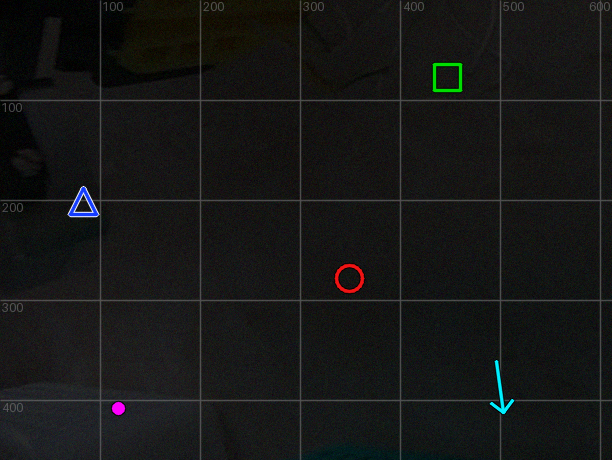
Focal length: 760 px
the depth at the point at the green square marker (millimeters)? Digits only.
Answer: 247
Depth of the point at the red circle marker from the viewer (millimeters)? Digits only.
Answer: 309
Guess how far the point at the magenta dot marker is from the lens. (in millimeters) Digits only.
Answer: 389
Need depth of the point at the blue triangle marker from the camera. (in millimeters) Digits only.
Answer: 164
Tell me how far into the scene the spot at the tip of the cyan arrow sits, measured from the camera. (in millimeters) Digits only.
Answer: 276
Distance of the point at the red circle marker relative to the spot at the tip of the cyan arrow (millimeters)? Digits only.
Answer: 79
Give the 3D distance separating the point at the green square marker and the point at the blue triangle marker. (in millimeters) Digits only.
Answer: 133
